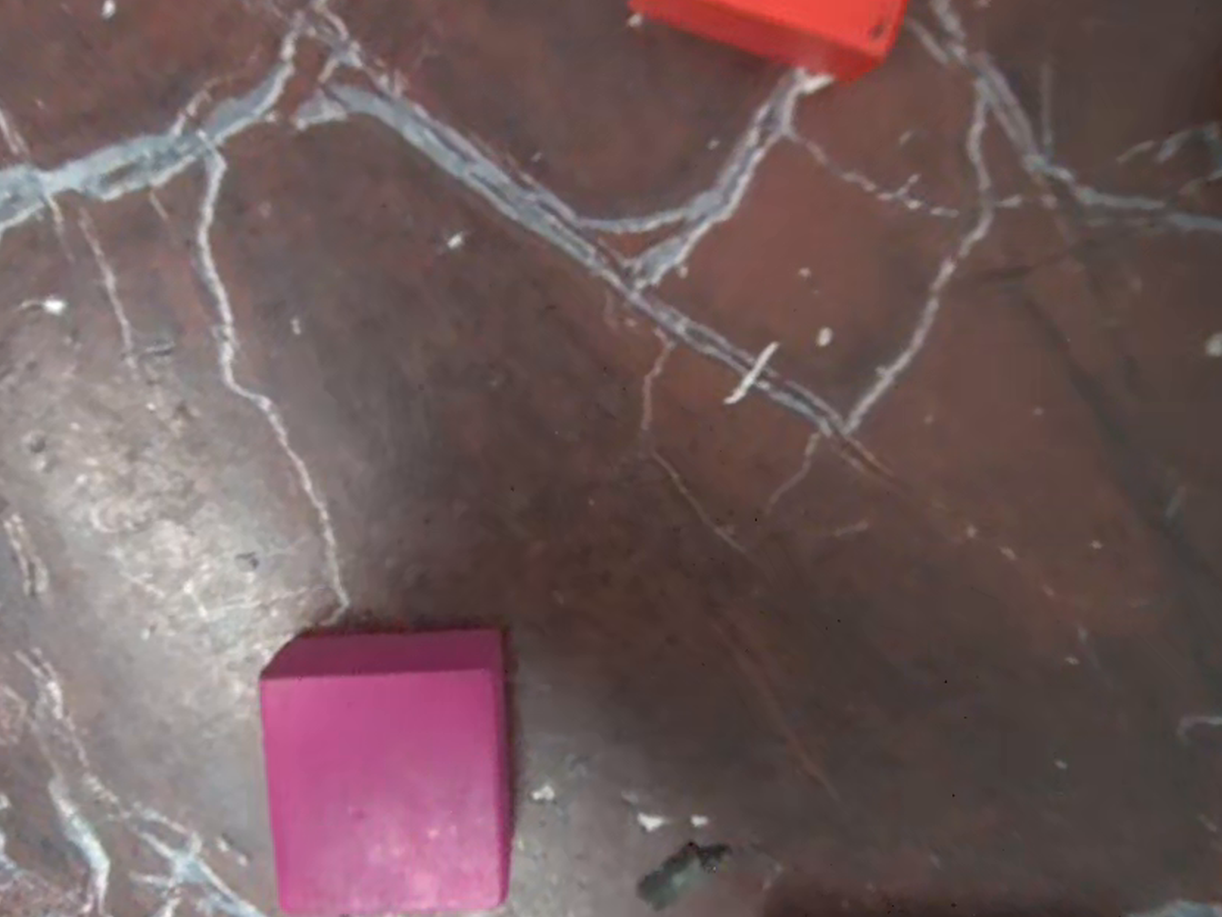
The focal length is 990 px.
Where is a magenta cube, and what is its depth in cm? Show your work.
Position in the image: (385, 708)
Edges: (266, 779), (507, 767)
Span in pixels = sqrt((507 - 266)^2 + (779 - 767)^2) = 241 px
Physical span ≈ 3.0 cm
Depth = focal length * physical span / span in pixels = 990 * 3.0 / 241 = 12.3 cm
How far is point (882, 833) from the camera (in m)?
0.138
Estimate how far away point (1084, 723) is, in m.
0.134
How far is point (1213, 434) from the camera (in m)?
0.128
